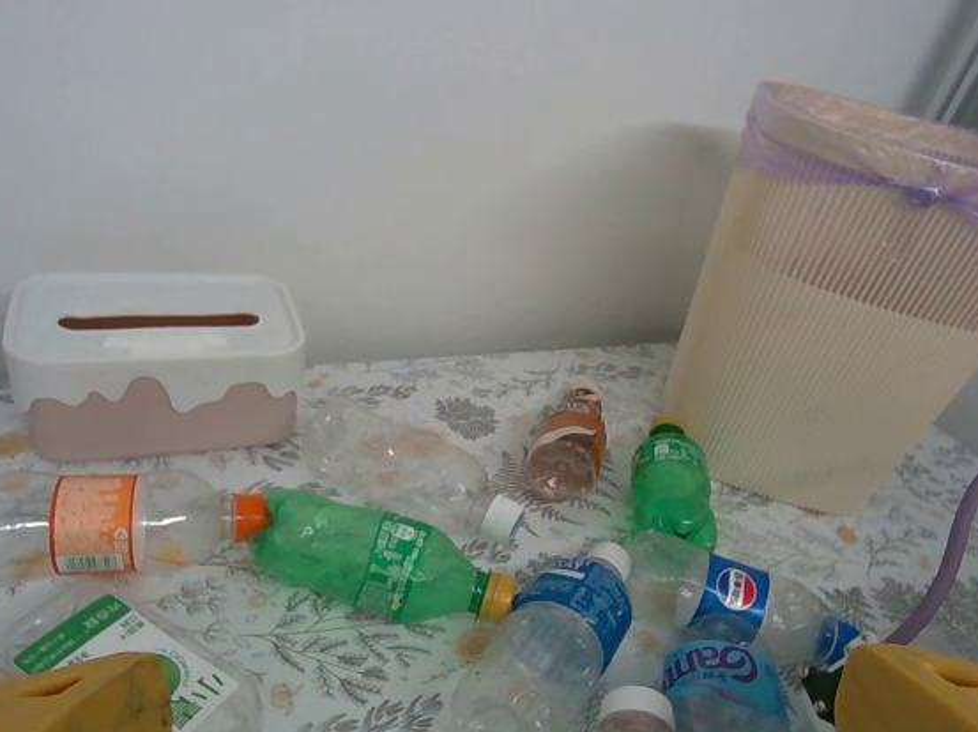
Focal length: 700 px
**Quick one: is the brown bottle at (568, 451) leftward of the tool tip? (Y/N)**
N.

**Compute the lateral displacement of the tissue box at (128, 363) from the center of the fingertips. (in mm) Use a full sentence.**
To line the gripper up with the tissue box, it needs to move 241 mm left.

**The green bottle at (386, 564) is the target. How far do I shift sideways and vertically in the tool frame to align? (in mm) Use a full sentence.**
The in-plane displacement from the gripper axis to the green bottle at (386, 564) amounts to 64 mm left and 175 mm down.

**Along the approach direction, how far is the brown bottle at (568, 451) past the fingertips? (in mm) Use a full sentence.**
The remaining forward travel before the fingers are even with the brown bottle at (568, 451) is 396 mm.

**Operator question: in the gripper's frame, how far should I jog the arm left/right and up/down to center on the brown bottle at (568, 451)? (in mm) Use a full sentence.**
The in-plane displacement from the gripper axis to the brown bottle at (568, 451) amounts to 54 mm right and 171 mm down.

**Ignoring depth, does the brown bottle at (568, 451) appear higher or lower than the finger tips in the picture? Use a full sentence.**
In the picture, the brown bottle at (568, 451) appears higher than the finger tips.

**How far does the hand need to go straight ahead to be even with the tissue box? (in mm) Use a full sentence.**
The gripper's remaining advance to be level with the tissue box is 354 mm.

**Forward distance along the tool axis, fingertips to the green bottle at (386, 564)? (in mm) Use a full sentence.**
In the pointing direction, the distance still to close between the jaws and the green bottle at (386, 564) is 261 mm.

